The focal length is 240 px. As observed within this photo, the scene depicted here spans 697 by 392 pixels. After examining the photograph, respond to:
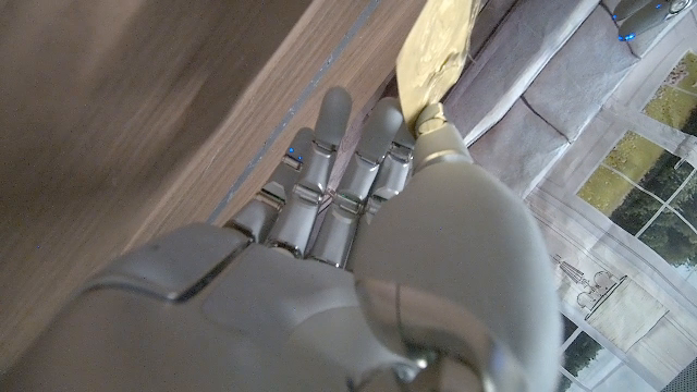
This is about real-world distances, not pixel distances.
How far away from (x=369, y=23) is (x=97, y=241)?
0.31m

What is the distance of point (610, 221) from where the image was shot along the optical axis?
18.87 inches

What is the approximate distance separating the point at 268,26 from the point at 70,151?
0.12 metres

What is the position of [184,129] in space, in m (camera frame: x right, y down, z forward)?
(-0.112, -0.047, 0.161)

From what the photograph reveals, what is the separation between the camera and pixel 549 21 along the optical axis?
45.9 cm

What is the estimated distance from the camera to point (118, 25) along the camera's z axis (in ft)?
0.32

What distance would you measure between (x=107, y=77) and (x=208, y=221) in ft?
0.63

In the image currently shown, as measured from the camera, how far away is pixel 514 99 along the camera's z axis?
1.612ft

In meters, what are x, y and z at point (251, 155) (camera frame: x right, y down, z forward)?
(-0.108, -0.048, 0.256)

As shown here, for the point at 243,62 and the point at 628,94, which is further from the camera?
the point at 628,94

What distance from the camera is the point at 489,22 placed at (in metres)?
0.48

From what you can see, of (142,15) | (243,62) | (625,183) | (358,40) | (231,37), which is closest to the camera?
(142,15)

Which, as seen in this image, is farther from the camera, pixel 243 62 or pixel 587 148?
pixel 587 148

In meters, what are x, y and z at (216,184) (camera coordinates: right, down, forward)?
(-0.136, -0.018, 0.241)

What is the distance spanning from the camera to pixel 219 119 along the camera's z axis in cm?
18.2

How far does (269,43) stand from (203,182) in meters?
0.13

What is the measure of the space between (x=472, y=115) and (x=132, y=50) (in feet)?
1.74

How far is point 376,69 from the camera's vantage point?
1.361 feet

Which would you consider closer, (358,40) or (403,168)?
(403,168)

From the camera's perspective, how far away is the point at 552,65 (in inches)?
18.98

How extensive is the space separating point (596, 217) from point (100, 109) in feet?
2.33

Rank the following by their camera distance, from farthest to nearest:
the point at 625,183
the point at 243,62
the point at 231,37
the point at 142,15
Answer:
the point at 625,183
the point at 243,62
the point at 231,37
the point at 142,15

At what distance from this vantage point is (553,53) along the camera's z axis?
47.3 centimetres
